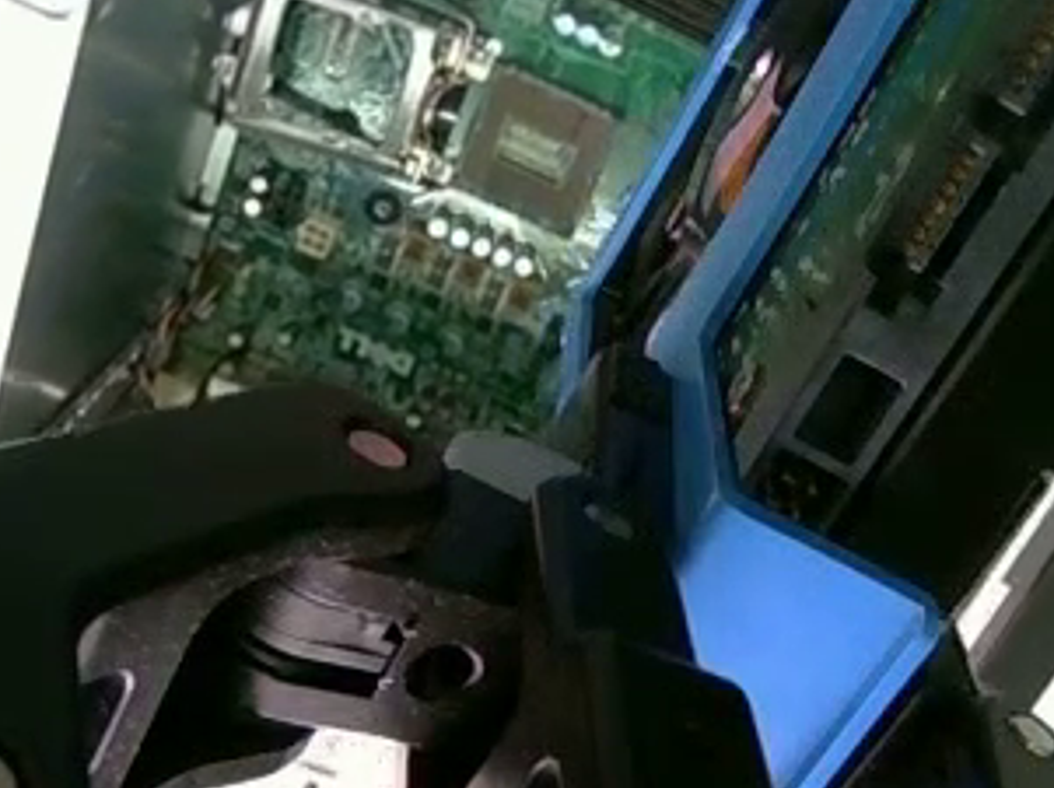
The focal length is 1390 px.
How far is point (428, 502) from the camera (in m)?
0.109
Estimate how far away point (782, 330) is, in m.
0.142
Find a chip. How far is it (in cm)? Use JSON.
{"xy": [537, 141], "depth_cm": 42.7}
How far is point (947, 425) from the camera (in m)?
0.132
